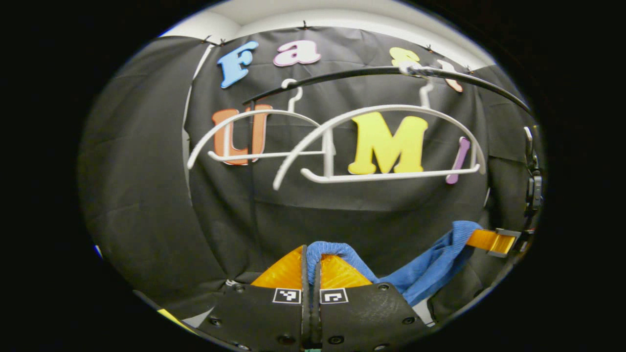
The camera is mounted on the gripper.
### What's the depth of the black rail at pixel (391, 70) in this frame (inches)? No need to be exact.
6 inches

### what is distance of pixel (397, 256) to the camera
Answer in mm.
661 millimeters

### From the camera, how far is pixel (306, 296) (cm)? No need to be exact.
6 centimeters

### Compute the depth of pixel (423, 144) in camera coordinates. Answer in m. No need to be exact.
0.51 meters

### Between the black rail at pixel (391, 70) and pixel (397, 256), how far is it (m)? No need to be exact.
0.90 meters

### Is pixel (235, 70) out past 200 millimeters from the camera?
Yes

